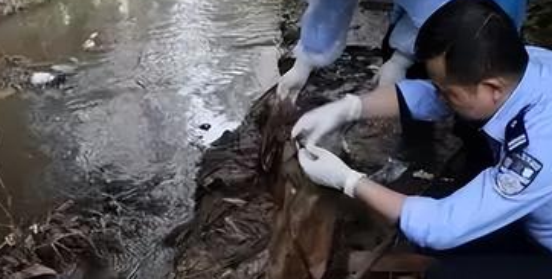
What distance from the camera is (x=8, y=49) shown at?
6.10 metres

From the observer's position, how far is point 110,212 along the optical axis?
13.0ft

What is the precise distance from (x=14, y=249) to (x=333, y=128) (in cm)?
166

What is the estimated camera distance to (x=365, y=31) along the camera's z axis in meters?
4.36

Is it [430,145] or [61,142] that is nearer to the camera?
[430,145]

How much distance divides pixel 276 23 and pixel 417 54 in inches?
165

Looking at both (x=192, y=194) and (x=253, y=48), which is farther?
(x=253, y=48)

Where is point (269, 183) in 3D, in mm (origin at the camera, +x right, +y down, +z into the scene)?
(-28, 185, 3456)

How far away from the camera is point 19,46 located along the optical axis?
615 centimetres

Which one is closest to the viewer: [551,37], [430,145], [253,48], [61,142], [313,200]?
[313,200]

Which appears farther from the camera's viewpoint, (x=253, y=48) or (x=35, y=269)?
(x=253, y=48)

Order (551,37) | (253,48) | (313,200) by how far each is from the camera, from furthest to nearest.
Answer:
1. (253,48)
2. (551,37)
3. (313,200)

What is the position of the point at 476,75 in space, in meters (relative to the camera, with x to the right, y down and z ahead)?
(0.48, -0.15, 1.93)

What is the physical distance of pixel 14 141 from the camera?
479 cm

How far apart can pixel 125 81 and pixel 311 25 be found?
8.11ft

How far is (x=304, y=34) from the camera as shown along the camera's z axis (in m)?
3.29

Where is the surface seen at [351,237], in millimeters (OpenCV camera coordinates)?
(261, 336, 2817)

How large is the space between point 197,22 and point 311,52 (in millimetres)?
3280

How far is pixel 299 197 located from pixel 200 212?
98 centimetres

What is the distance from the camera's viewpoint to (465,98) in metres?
2.00

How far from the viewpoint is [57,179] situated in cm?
437

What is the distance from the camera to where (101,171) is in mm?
4400

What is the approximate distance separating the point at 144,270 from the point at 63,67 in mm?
2609
